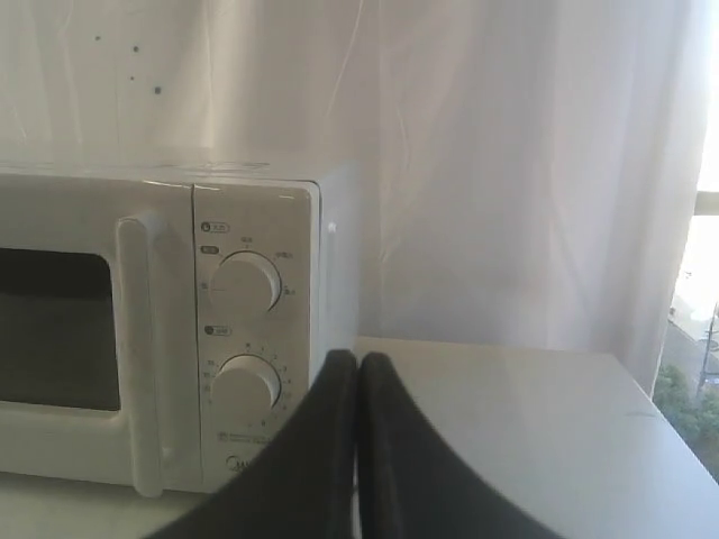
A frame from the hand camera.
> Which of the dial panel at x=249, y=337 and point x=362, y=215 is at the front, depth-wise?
the dial panel at x=249, y=337
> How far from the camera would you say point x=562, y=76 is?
0.702 m
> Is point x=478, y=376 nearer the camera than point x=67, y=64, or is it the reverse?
point x=478, y=376
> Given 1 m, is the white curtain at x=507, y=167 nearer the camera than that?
yes
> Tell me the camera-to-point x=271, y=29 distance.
0.733 m
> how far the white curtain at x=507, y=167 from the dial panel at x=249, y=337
0.480 m
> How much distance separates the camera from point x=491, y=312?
0.784 m
